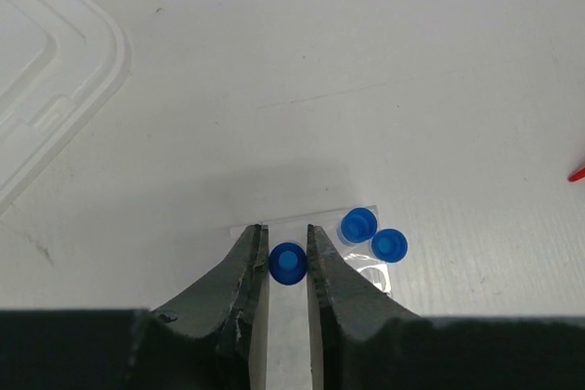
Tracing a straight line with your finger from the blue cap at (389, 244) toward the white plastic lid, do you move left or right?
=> left
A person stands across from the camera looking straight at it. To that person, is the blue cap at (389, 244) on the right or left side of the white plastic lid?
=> left
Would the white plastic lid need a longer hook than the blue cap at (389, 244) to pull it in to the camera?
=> yes
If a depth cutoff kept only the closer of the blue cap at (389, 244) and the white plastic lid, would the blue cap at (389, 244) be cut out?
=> no
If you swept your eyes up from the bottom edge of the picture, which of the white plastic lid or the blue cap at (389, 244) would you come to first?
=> the blue cap
